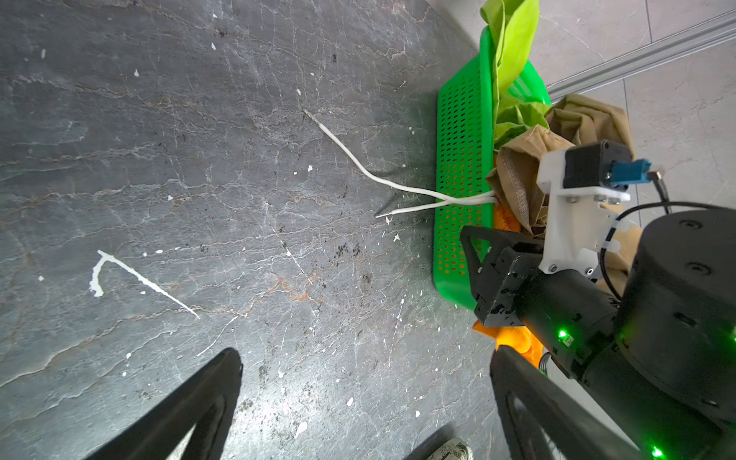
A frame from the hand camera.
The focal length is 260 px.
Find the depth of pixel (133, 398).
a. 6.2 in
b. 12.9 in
a
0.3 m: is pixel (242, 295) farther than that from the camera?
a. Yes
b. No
b
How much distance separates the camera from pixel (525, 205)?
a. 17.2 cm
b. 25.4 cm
b
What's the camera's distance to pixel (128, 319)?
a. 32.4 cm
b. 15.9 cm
b
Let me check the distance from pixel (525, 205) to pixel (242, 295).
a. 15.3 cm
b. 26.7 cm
b
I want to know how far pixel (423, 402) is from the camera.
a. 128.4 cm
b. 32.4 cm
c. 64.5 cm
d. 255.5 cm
b
